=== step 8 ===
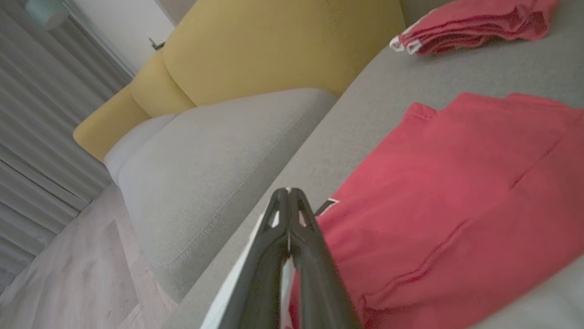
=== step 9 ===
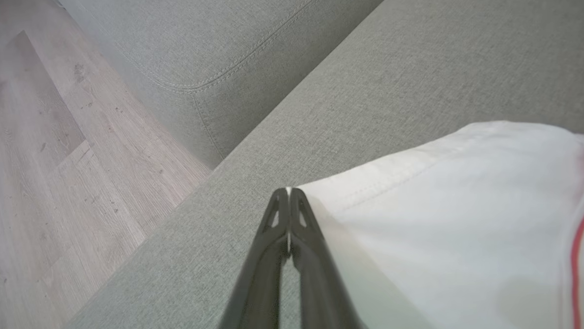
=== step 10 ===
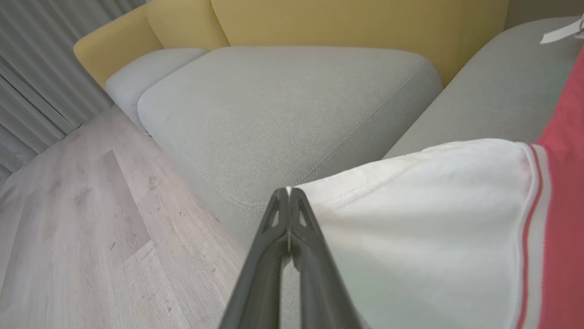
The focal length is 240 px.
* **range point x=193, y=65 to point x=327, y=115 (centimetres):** 83
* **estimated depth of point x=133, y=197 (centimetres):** 115
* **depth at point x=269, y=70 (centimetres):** 70
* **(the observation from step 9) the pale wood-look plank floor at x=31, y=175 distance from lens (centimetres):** 76
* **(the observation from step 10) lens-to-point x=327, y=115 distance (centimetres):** 46
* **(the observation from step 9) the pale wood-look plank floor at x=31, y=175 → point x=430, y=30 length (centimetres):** 116
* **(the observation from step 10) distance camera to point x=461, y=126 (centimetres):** 32
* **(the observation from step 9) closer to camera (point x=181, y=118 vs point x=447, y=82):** point x=447, y=82
